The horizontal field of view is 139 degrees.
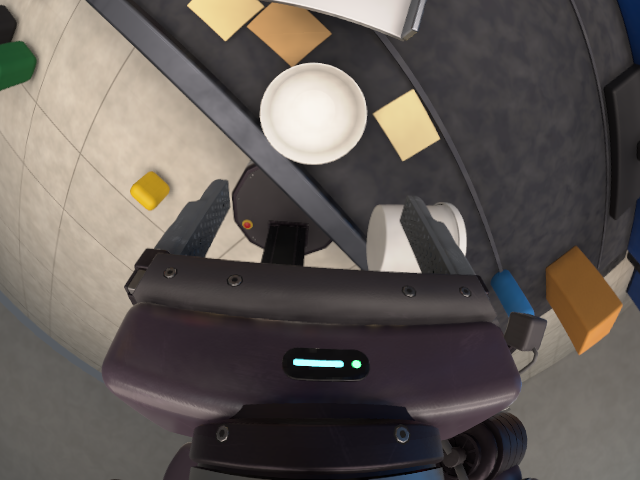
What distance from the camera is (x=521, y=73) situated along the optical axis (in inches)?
12.17

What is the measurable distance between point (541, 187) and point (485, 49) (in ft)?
1.105

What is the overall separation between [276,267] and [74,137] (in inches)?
75.63

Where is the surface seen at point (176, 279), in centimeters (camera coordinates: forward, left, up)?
(6.8, 4.1, -1.1)

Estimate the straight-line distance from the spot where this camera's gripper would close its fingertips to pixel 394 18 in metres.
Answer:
0.240

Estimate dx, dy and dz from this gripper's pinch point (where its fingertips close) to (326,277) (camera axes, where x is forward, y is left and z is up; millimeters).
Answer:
(-86, -3, -36)

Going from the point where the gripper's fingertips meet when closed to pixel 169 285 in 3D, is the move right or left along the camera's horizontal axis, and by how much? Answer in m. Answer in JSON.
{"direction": "left", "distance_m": 0.041}

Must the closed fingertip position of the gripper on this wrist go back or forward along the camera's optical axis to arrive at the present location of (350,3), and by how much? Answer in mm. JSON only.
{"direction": "forward", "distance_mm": 41}

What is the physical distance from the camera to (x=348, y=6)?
0.671ft

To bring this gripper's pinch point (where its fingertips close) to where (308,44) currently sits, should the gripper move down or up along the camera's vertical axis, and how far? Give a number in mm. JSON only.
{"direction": "up", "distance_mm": 259}

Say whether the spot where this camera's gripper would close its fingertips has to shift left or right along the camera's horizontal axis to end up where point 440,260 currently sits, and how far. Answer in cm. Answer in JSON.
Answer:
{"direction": "right", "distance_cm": 5.7}

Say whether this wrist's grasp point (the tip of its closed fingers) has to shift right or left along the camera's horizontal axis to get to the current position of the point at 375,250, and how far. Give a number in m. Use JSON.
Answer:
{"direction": "right", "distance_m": 0.057}

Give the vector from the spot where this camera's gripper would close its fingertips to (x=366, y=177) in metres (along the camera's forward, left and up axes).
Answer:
(0.288, -0.083, 0.085)

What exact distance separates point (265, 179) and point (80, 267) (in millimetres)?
2161

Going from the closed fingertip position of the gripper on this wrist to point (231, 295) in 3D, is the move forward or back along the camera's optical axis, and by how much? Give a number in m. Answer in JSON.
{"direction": "back", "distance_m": 0.095}

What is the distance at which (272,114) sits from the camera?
0.362 metres

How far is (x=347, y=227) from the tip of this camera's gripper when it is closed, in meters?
0.314

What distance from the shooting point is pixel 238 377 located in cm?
4.8

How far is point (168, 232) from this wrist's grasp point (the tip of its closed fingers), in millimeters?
90

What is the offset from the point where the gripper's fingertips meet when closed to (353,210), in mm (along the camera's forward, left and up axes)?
(329, -64, 30)
